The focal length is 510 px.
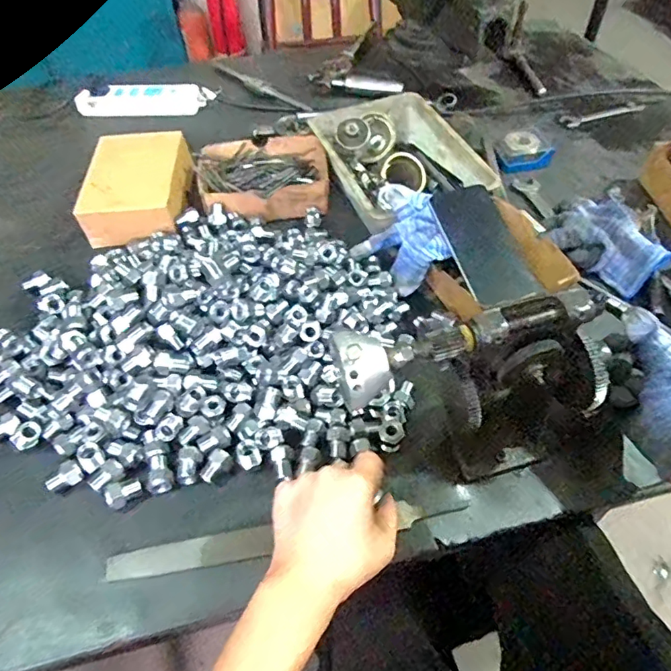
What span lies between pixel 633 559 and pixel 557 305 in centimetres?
89.2

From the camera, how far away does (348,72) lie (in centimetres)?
93.4

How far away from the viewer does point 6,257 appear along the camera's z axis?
0.68 meters

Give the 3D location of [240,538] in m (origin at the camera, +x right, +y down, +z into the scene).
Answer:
(-0.083, 0.177, 0.446)

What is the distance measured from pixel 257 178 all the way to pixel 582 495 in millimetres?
548

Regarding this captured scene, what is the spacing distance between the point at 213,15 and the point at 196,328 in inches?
81.77

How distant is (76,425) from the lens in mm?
492

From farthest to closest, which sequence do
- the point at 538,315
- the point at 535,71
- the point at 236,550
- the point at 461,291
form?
1. the point at 535,71
2. the point at 461,291
3. the point at 236,550
4. the point at 538,315

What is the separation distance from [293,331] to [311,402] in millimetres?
76

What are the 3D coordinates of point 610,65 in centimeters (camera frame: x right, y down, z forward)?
(52.9, -51.9, 98.6)

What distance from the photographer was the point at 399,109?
30.40 inches

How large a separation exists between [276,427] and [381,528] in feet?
0.47

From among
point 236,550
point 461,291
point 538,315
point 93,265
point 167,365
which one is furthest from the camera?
point 93,265

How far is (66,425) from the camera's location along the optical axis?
49.5 centimetres

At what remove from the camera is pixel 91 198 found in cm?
64.9

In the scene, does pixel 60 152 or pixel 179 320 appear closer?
pixel 179 320

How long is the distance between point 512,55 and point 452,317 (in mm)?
666

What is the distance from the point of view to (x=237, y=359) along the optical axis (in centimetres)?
51.7

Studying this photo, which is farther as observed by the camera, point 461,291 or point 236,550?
point 461,291

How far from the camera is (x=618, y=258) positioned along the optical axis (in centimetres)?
59.7

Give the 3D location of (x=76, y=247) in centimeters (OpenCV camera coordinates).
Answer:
(-34.3, -11.6, 68.0)

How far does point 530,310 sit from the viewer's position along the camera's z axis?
367 mm
